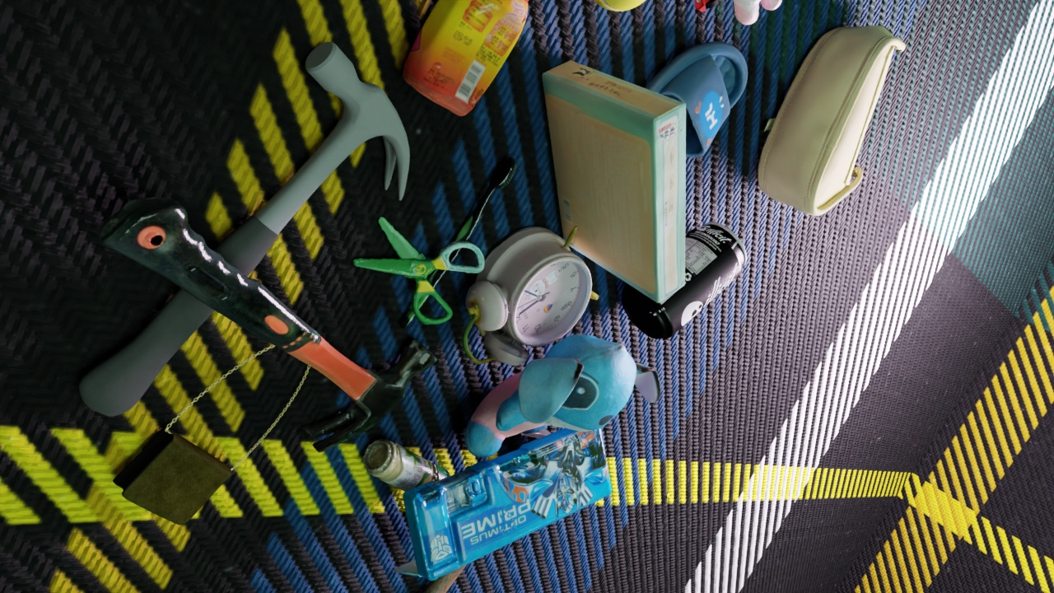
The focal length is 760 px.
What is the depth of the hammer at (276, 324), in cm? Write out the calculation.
Edges: (138, 200), (372, 426)
Physical size across the view: about 25.2 cm
Size in pixels = sqrt((372 - 138)^2 + (426 - 200)^2) = 325 px
Distance = focal length * physical size / size in pixels = 760 * 25.2 / 325 = 58.9 cm
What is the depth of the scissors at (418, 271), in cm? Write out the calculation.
Edges: (353, 260), (450, 319)
Physical size across the view: about 10.1 cm
Size in pixels = sqrt((450 - 353)^2 + (319 - 260)^2) = 114 px
Distance = focal length * physical size / size in pixels = 760 * 10.1 / 114 = 67.3 cm
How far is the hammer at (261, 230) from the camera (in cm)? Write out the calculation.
Edges: (350, 60), (104, 415)
Physical size across the view: about 32.1 cm
Size in pixels = sqrt((350 - 104)^2 + (415 - 60)^2) = 432 px
Distance = focal length * physical size / size in pixels = 760 * 32.1 / 432 = 56.5 cm
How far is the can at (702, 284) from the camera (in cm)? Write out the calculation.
Edges: (632, 323), (735, 235)
Physical size across the view: about 16.3 cm
Size in pixels = sqrt((735 - 632)^2 + (323 - 235)^2) = 135 px
Distance = focal length * physical size / size in pixels = 760 * 16.3 / 135 = 91.8 cm
